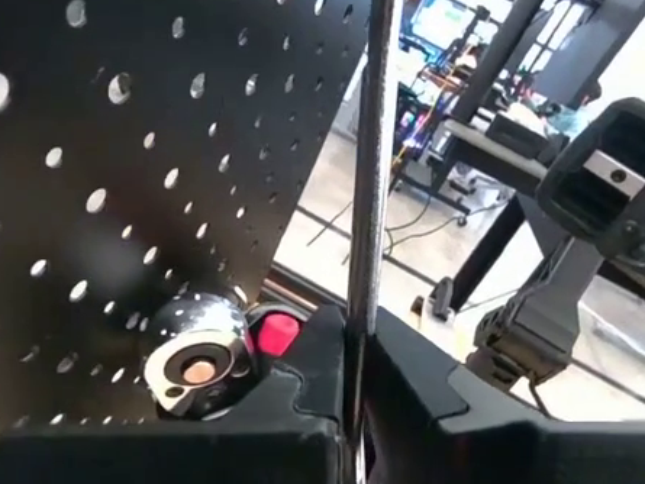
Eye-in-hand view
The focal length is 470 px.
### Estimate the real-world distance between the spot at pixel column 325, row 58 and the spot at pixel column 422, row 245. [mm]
2787 mm

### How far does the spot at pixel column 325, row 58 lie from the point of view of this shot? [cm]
15.7 cm

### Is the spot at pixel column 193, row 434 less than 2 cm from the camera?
No

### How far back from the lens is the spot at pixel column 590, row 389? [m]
2.414 m

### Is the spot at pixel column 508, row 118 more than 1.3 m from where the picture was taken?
No

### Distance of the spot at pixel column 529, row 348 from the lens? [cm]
49.3 cm

